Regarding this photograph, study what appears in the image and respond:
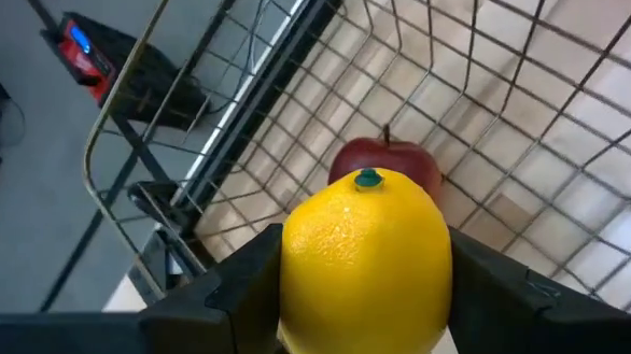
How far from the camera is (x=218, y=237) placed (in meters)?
0.33

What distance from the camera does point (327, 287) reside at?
81mm

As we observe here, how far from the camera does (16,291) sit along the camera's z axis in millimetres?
2252

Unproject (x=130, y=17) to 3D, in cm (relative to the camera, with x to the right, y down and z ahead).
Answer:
(-95.3, -82.3, 182.8)

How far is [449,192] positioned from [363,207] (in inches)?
6.72

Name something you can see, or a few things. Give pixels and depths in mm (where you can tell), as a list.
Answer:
- yellow lemon (365, 264): 80 mm
- red apple (387, 160)

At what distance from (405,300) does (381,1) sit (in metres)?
0.25

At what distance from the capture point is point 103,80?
4.021 feet

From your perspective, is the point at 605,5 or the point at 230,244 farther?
the point at 230,244

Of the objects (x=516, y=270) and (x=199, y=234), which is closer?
(x=516, y=270)

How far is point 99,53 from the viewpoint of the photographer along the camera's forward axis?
125.3cm

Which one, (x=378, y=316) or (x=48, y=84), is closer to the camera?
(x=378, y=316)

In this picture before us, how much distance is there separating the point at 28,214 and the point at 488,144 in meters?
2.79

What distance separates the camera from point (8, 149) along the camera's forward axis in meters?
2.42

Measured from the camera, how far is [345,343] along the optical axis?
0.269ft

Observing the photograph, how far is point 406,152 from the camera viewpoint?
0.652ft

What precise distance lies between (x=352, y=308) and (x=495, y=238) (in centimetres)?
17.8

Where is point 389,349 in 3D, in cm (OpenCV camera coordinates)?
(1.8, 4.1, 8.2)
